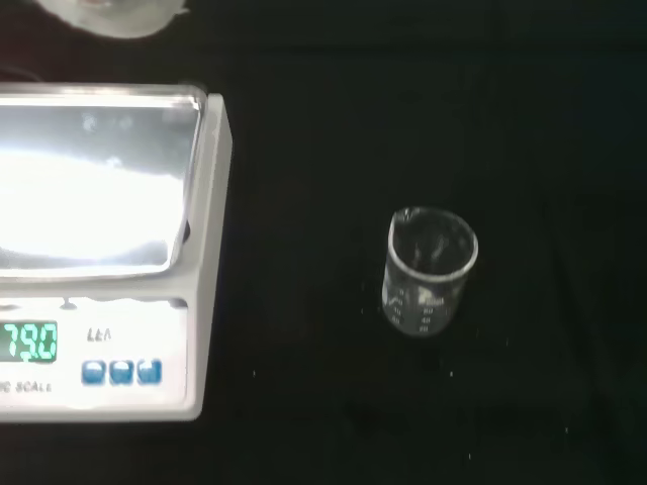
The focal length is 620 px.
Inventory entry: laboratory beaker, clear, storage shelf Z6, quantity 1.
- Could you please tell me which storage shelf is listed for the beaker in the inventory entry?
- The beaker is listed under storage shelf Z6.
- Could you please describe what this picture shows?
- A clear beaker with white markings stands on a black surface beside a white electronic scale with a shiny metal top, and part of a pale object is visible at the upper edge.
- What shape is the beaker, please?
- Cylindrical with an open top
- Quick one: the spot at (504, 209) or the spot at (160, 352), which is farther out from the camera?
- The spot at (504, 209).
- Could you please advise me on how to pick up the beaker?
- Grip it gently around its sides and keep it upright, as it may be fragile.
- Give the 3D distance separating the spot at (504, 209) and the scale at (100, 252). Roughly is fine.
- Around 29 centimetres.
